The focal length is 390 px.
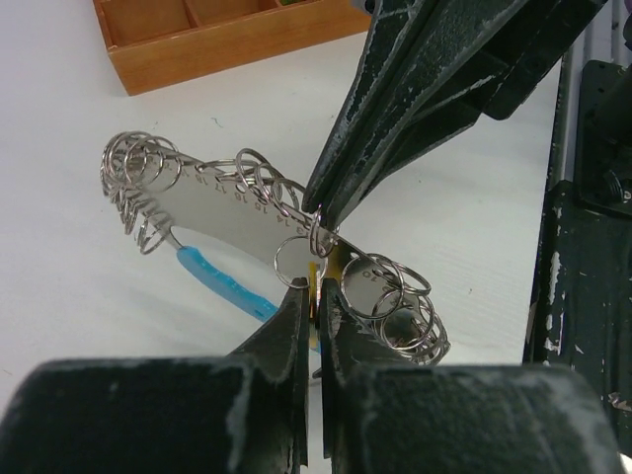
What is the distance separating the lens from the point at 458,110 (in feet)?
0.466

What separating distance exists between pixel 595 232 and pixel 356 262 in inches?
10.85

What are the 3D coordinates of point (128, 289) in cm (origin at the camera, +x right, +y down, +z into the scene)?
(-14.4, 4.0, 28.6)

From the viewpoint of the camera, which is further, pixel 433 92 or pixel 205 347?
pixel 205 347

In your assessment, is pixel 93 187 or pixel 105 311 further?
pixel 93 187

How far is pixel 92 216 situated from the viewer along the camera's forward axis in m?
0.316

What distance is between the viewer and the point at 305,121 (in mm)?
373

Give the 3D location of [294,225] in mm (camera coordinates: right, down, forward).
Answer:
(-10, -4, 138)

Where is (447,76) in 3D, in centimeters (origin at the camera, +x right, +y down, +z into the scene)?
(3.2, -4.0, 9.7)

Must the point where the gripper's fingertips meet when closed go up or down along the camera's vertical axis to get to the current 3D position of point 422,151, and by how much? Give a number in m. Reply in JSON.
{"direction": "up", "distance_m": 0.050}

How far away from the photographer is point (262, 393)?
0.040 m

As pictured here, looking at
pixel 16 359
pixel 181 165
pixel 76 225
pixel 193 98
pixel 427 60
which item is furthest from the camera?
pixel 193 98

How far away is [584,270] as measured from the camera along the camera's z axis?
29.7 cm

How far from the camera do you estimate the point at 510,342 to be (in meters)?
0.272

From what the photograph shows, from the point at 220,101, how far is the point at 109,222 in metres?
0.161

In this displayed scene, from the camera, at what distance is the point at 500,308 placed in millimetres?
284

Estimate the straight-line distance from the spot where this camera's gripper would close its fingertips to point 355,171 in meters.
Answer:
0.057

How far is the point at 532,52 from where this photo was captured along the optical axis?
4.83 inches

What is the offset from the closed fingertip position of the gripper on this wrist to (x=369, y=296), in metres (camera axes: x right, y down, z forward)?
(0.020, 0.003, -0.007)

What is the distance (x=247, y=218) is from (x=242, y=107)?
270mm

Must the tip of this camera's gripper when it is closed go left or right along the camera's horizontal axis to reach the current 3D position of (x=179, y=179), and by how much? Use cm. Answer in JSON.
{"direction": "left", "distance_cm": 5.3}

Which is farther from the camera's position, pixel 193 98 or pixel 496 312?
pixel 193 98

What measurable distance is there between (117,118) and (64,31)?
0.167 meters

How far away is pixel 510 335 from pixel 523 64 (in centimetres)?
20.7

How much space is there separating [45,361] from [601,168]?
0.466 metres

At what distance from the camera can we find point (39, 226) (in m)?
0.311

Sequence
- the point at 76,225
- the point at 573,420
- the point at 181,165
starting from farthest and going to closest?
the point at 76,225 > the point at 181,165 > the point at 573,420
